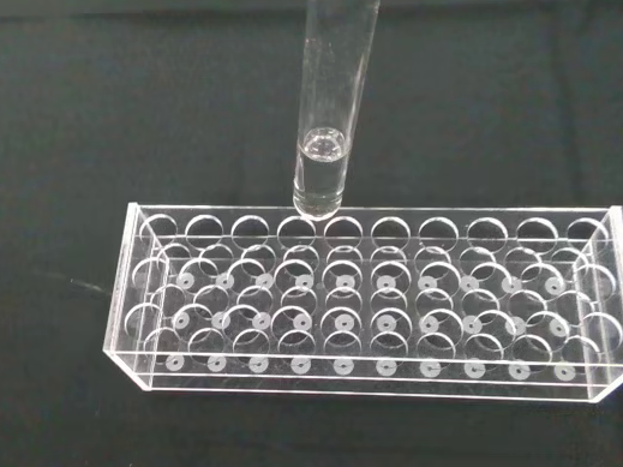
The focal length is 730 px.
Question: How far back from the point at <107, 369> is the point at <574, 19> along the optical axis?
[A] 0.087m [B] 0.042m
Answer: A

Question: Report the depth value at the point at <471, 291>.
[A] 0.699m [B] 0.423m [C] 0.256m [D] 1.155m
Answer: B

Question: From this vantage point, how far off is the point at <619, 253>?
[A] 0.169m [B] 0.252m [C] 0.375m [D] 0.558m
Answer: C

